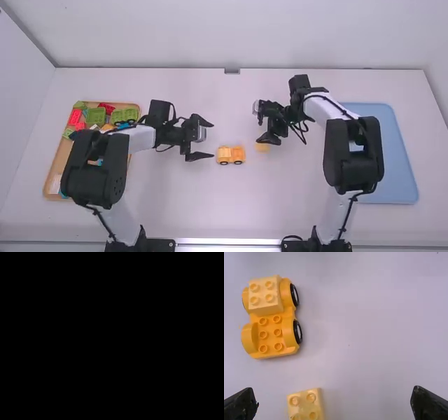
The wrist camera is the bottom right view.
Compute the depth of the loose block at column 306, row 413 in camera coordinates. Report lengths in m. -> Approximately 0.148 m.
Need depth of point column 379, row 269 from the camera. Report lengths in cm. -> It's 21.7 cm away.
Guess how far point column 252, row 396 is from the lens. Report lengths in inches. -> Point column 252, row 396 sits about 3.6 in away.
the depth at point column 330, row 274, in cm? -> Somewhere near 21.8 cm.
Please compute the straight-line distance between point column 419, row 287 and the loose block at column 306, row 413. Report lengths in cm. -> They're about 19.8 cm apart.
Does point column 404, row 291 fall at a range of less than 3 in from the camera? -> no
